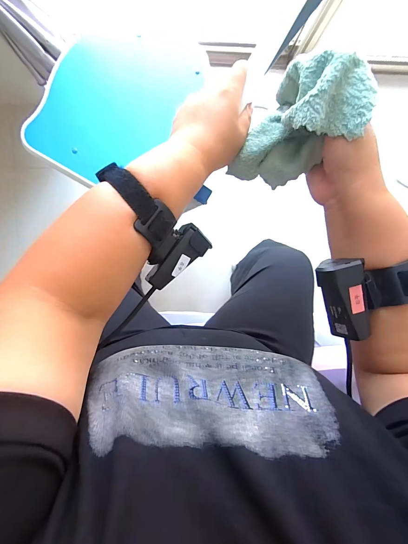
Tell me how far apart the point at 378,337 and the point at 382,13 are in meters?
1.932

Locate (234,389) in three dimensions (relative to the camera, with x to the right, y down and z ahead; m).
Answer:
(0.027, 0.104, 0.238)

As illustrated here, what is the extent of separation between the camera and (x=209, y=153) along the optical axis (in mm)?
259

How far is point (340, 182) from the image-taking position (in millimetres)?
242

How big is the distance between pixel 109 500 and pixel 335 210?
277 mm

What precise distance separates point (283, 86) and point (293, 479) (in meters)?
0.335

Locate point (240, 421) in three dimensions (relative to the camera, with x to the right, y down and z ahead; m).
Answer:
(0.029, 0.118, 0.214)

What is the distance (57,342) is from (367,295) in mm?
254

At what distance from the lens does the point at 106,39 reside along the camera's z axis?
595 millimetres

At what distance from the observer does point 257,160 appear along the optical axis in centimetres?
29.4

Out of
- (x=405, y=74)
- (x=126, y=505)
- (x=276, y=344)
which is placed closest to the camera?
(x=126, y=505)

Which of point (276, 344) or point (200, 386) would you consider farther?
point (276, 344)

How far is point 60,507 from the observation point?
14.2 centimetres

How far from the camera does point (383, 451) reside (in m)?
0.196

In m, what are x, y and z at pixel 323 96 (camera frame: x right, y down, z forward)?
(0.095, -0.140, 0.216)

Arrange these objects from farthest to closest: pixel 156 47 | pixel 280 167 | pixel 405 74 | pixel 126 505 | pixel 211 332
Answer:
pixel 405 74 > pixel 156 47 > pixel 211 332 > pixel 280 167 > pixel 126 505

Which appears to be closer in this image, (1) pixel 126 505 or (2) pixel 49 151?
(1) pixel 126 505

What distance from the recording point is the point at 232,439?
19.3cm

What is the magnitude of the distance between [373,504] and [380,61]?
6.541ft

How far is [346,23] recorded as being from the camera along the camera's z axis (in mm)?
1454

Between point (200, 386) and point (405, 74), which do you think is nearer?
point (200, 386)

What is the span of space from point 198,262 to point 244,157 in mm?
816

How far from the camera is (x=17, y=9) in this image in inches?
24.48
